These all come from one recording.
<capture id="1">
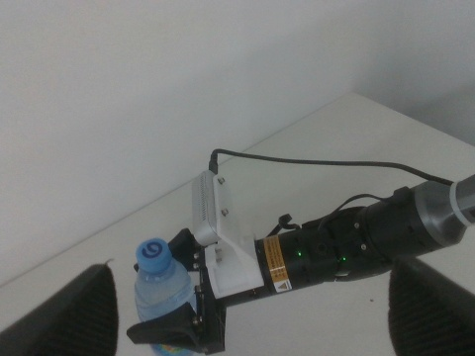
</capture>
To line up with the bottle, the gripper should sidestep left.
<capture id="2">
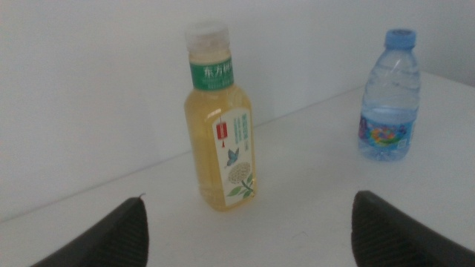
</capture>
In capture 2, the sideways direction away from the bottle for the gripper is left.
